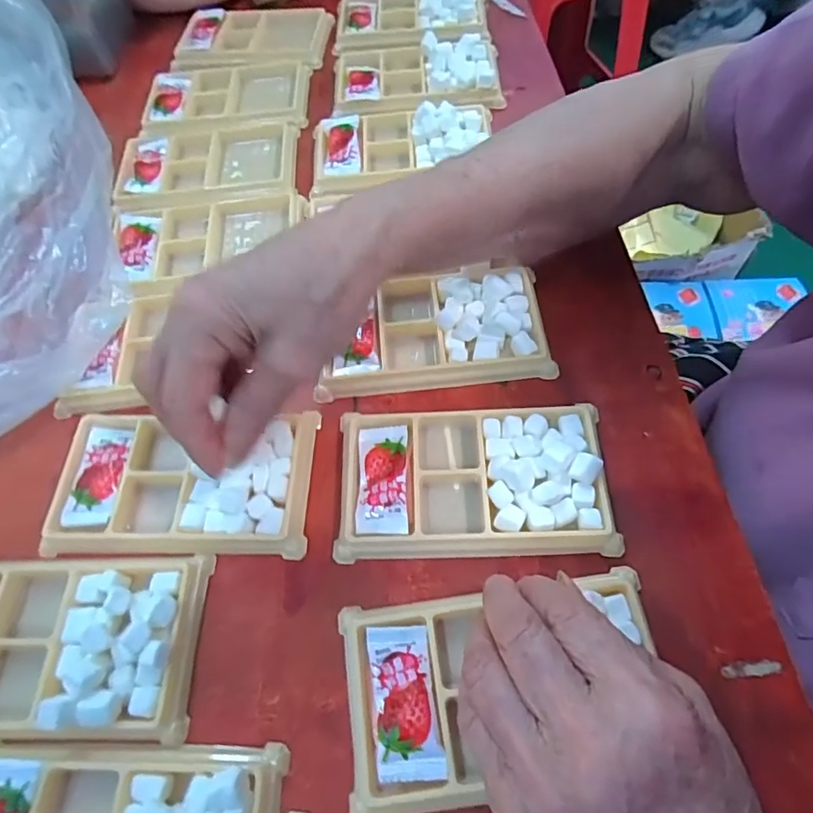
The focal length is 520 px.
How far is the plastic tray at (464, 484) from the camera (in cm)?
26.1
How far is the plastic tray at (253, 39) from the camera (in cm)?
47.0
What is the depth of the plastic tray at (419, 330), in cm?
30.4
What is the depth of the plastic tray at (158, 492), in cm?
27.5
